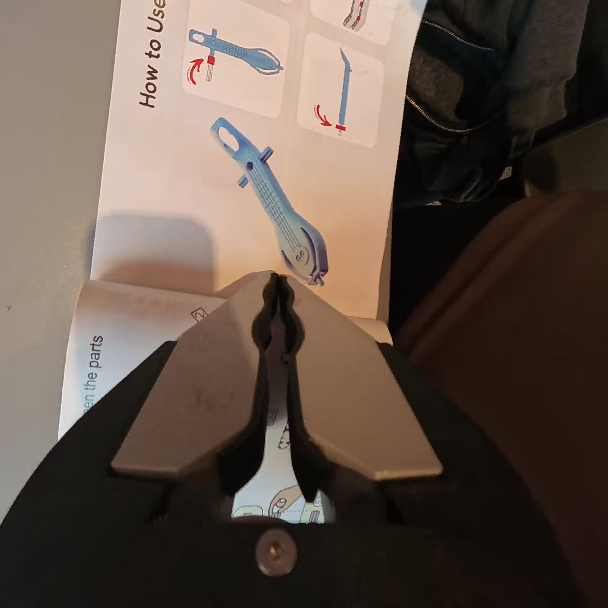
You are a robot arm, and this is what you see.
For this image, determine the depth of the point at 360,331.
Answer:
10.2 cm.
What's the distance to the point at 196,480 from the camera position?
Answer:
6.3 cm.
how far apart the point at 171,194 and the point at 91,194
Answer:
2.9 cm.
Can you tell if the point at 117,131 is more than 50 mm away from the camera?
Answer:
Yes.
